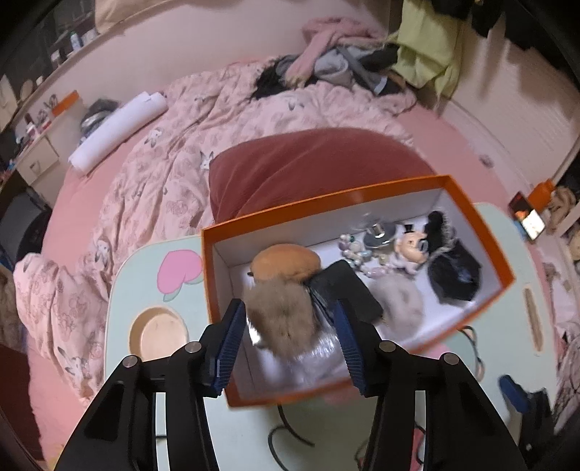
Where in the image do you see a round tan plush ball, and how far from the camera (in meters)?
[286, 259], 0.162 meters

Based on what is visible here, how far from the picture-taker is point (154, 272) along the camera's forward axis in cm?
21.9

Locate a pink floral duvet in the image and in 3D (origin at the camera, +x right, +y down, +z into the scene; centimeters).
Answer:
(152, 188), at (-33.8, -14.2, 46.4)

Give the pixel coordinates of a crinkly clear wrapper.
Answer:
(321,356)

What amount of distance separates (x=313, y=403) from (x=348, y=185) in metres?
0.216

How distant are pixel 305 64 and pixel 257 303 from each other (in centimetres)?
85.7

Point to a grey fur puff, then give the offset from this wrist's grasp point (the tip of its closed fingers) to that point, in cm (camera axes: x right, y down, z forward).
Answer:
(401, 301), offset (8.6, 0.7, 2.2)

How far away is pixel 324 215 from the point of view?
0.184 m

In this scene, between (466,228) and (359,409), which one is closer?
(359,409)

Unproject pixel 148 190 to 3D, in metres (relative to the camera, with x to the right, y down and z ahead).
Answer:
(-0.355, -0.140, 0.468)

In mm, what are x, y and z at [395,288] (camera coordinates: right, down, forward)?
(83, 33, 161)

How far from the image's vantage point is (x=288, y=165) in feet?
0.875

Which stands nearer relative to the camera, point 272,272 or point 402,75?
point 272,272

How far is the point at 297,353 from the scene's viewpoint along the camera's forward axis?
0.446ft

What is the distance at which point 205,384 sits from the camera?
0.200 feet

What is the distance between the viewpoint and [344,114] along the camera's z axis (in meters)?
0.597

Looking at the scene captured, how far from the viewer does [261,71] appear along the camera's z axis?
0.720m

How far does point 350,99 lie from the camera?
0.636m

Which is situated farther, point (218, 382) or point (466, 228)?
point (466, 228)

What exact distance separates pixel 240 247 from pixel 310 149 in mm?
172

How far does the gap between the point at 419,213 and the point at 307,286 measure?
158 millimetres

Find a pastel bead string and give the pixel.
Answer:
(353,250)
